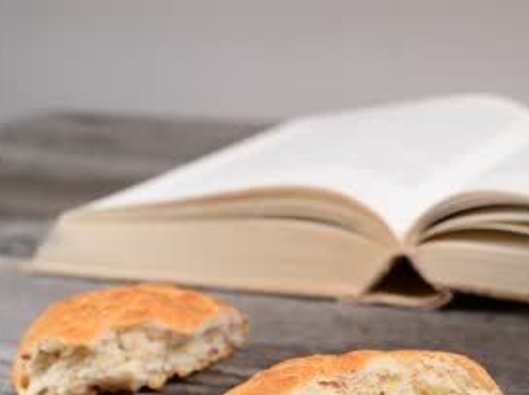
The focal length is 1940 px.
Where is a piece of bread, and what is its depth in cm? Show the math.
Pixel: (122, 343)
Edges: (12, 368), (244, 316)
Apparent size = sqrt((244 - 12)**2 + (368 - 316)**2) = 238 px
Real size ~ 8.2 cm
Depth = focal length * real size / apparent size = 1940 * 8.2 / 238 = 66.8 cm
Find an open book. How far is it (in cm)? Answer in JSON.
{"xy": [387, 210], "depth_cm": 77.2}
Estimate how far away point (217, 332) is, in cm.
70.3
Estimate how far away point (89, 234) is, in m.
0.805
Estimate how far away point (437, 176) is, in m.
0.836
